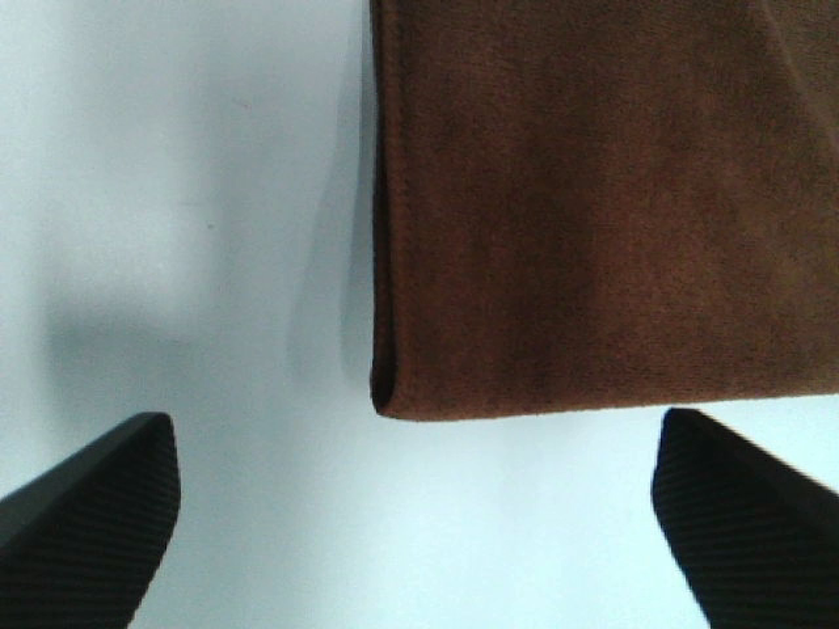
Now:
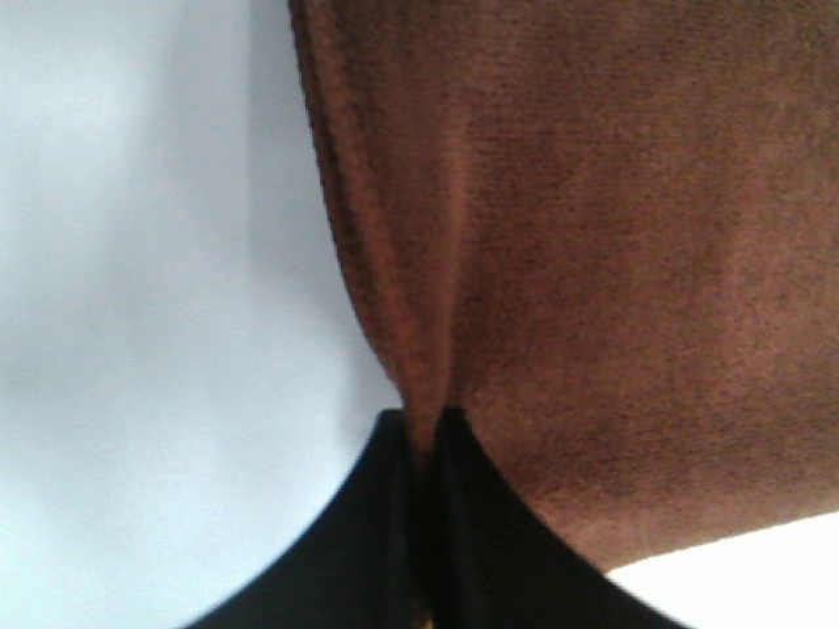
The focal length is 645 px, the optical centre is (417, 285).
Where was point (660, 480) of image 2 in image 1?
out of view
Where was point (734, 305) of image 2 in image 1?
out of view
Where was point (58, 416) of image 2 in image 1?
out of view
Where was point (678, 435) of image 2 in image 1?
out of view
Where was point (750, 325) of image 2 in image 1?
out of view
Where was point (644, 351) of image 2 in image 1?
out of view
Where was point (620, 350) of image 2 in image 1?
out of view
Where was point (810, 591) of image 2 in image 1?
out of view
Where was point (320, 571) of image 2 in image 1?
on the gripper
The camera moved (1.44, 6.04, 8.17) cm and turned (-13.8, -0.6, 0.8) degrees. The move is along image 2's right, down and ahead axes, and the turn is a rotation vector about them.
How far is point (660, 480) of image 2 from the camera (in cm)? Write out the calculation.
Match in image 1: out of view, so can't triangulate
Depth: about 15.3 cm
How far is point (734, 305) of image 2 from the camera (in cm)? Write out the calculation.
Match in image 1: out of view, so can't triangulate
Depth: about 14.8 cm
